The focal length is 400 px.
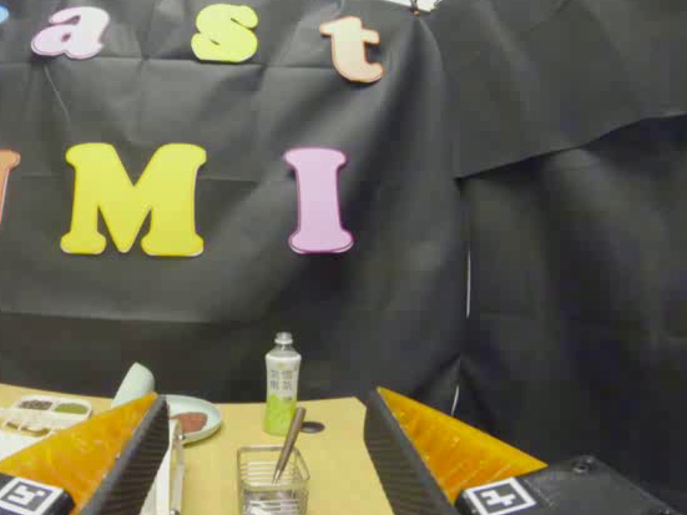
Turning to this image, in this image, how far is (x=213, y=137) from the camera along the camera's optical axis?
3.073 feet

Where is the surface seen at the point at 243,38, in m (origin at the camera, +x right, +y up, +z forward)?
(-0.258, 0.721, 0.962)

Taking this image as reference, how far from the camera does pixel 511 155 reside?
94.0cm

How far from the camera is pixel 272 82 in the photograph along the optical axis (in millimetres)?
1003

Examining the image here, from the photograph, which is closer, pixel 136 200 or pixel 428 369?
pixel 136 200

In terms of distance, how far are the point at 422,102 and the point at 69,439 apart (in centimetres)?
126.0

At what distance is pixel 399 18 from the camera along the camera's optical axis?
1140mm

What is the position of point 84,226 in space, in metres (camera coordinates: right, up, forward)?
(-0.599, 0.079, 0.795)

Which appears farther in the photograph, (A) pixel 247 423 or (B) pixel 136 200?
(B) pixel 136 200

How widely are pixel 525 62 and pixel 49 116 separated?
4.016 feet

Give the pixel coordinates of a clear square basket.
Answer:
[272, 503]

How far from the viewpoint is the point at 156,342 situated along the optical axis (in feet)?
2.777

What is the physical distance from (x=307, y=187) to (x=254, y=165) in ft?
0.491

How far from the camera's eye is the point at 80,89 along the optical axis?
77.3 cm

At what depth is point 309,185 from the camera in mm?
1020

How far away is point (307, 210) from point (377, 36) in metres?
0.716

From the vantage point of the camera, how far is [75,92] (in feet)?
2.519

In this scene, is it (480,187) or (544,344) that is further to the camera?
(480,187)

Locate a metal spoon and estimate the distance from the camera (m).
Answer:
(289, 445), 0.410 m
